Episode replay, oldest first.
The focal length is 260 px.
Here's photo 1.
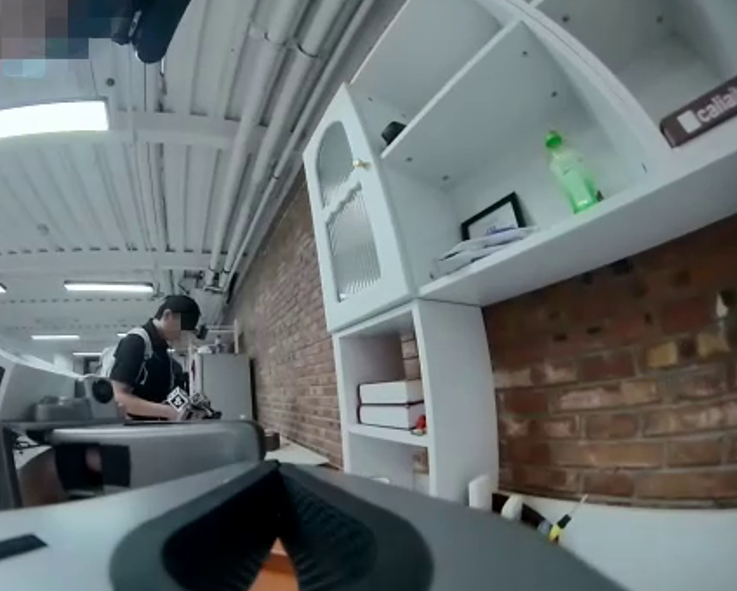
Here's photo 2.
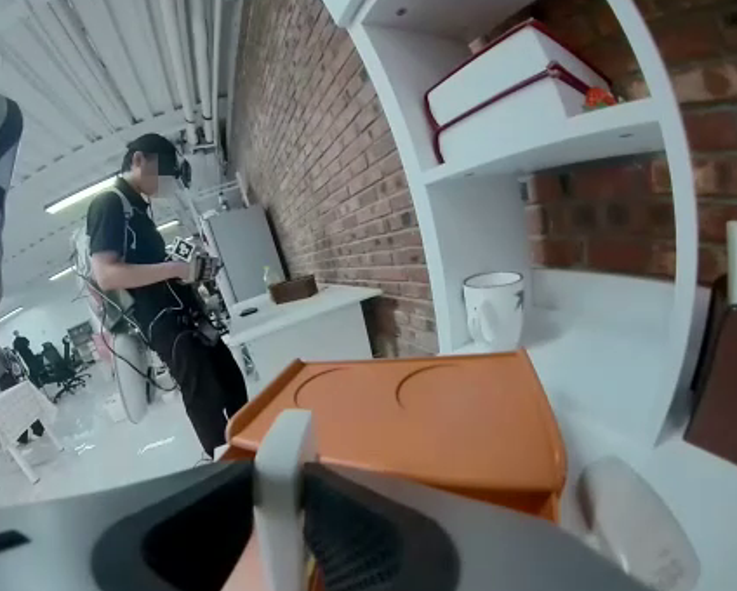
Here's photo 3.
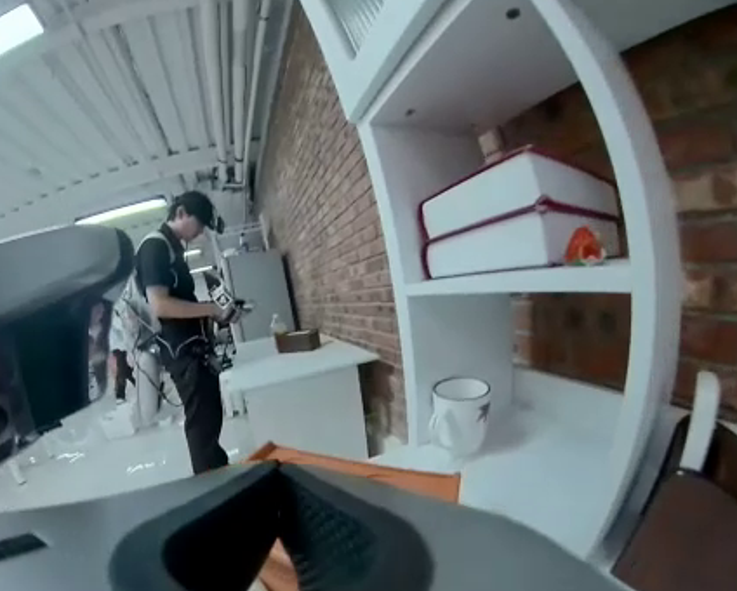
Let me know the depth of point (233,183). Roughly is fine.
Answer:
Approx. 2.8 metres.
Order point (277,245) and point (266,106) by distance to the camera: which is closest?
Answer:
Point (266,106).
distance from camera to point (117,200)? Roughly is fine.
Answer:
Approx. 2.2 metres.
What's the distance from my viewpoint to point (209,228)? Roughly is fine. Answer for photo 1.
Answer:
Approx. 2.5 metres.
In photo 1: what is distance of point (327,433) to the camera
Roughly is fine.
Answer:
Approx. 1.3 metres.
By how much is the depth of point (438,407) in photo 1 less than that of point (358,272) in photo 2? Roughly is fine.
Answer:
0.8 metres.
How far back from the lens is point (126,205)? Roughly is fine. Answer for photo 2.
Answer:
Approx. 0.6 metres.
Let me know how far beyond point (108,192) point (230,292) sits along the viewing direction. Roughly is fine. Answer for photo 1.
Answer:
Approx. 1.9 metres.
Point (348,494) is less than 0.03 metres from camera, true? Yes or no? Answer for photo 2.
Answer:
No.
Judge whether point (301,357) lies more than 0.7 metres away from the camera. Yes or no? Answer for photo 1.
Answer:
Yes.
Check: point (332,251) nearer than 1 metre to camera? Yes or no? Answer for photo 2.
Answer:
No.
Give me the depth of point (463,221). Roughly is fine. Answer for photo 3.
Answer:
Approx. 0.3 metres.
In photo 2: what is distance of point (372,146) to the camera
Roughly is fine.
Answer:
Approx. 0.9 metres.
